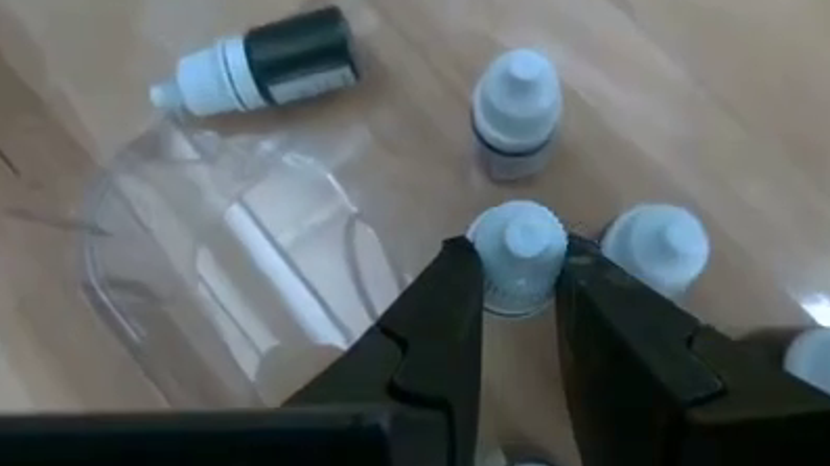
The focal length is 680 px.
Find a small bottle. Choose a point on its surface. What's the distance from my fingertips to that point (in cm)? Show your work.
Where the fingertips would meet: pixel (524, 266), depth ≈ 10.9 cm
Small bottle: pixel (519, 92), depth ≈ 13.0 cm
Forward = object depth - fingertip depth = 13.0 - 10.9 = 2.1 cm
Right of the fingertips ≈ 0.1 cm
Down from the fingertips ≈ -3.0 cm
Total distance = √(forward² + right² + down²) = √(2.1² + 0.1² + (-3.0)²) = 3.7 cm
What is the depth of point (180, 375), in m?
0.158
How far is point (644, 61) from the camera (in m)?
0.180
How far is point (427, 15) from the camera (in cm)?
18.3
